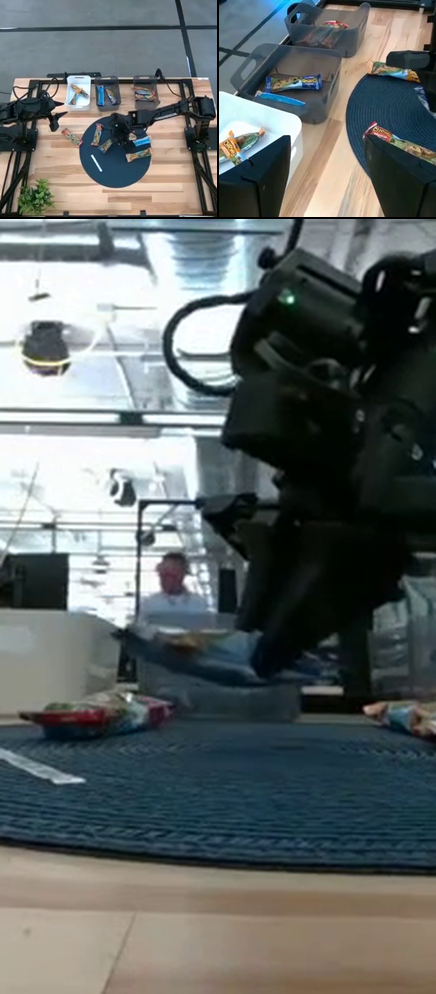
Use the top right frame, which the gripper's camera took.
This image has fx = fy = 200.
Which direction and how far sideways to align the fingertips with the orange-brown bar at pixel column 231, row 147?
Left: 14.4 cm.
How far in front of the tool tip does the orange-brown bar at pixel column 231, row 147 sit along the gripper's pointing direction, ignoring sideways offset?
Approx. 18.9 cm.
